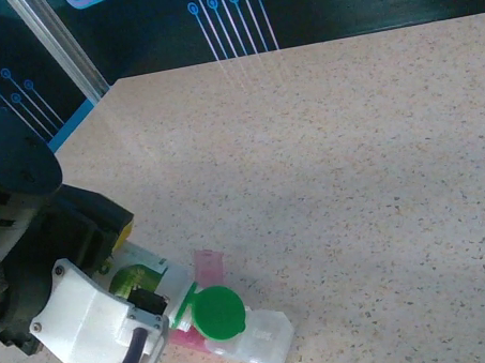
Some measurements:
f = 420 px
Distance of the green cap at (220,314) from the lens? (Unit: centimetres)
28.3

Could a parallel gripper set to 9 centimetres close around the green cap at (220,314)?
Yes.

